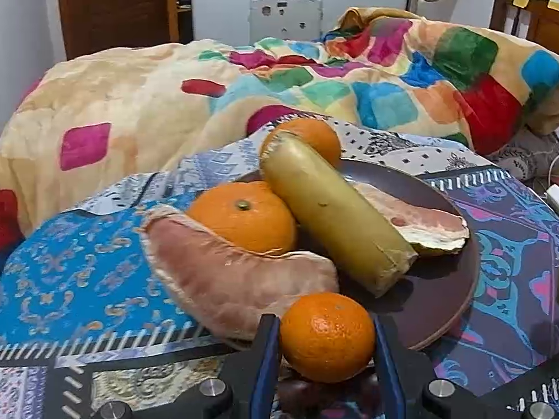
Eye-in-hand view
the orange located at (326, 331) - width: 3.1 cm
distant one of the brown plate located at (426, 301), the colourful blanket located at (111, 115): The colourful blanket
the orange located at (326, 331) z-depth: 10.2 cm
